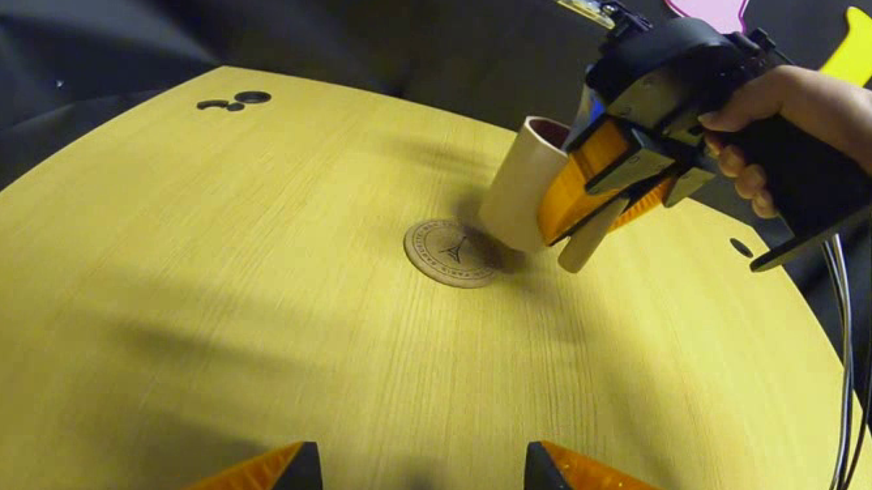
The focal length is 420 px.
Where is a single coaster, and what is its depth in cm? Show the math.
Position in the image: (451, 252)
Endpoints: (409, 229), (497, 279)
Span in pixels = √((497 − 409)² + (279 − 229)²) = 101 px
Real span ≈ 9.6 cm
Depth = focal length × real span / span in pixels = 420 × 9.6 / 101 = 39.9 cm
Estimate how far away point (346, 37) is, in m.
0.550
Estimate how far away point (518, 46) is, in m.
0.530
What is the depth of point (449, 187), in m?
0.470
